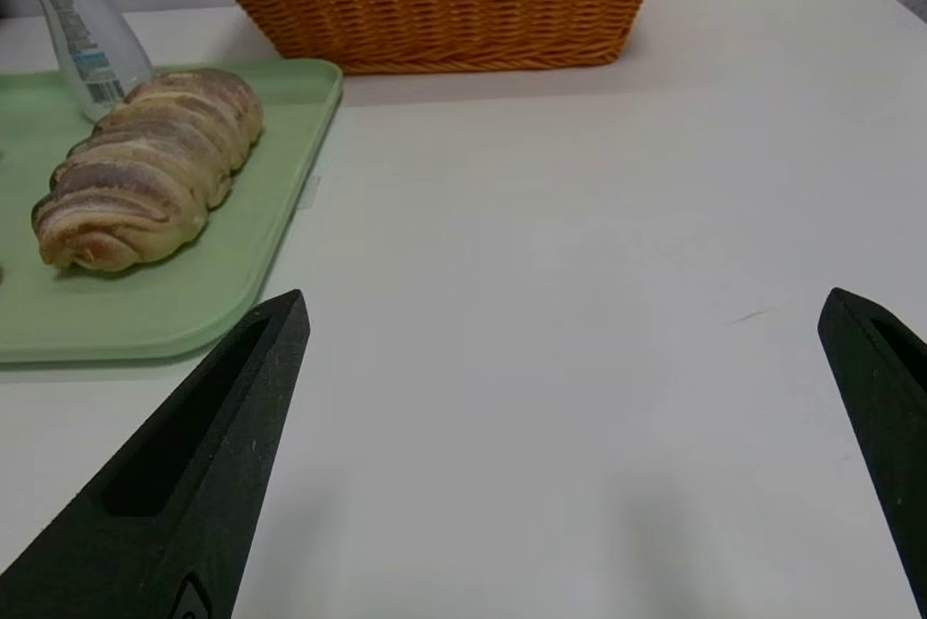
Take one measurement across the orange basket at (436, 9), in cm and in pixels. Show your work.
Real span ≈ 24.7 cm
Edge pixels: (252, 19), (634, 19)
Span in pixels = 634 - 252 = 382 px
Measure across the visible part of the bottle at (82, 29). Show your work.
Real span ≈ 4.0 cm
Edge pixels: (53, 44), (118, 11)
Span in pixels = √((118 - 53)² + (44 - 11)²) = 73 px
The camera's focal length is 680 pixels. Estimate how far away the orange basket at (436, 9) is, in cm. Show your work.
Distance = focal length × real span / span in pixels = 680 × 24.7 / 382 = 44.0 cm
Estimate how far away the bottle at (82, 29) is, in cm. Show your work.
Distance = focal length × real span / span in pixels = 680 × 4.0 / 73 = 37.3 cm
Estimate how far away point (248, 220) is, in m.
0.318
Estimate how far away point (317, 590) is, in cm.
18.5
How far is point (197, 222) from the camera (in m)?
0.304
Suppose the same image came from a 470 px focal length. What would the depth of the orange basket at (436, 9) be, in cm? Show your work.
Distance = focal length × real span / span in pixels = 470 × 24.7 / 382 = 30.4 cm
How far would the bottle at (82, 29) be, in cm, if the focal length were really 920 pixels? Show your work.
Distance = focal length × real span / span in pixels = 920 × 4.0 / 73 = 50.4 cm
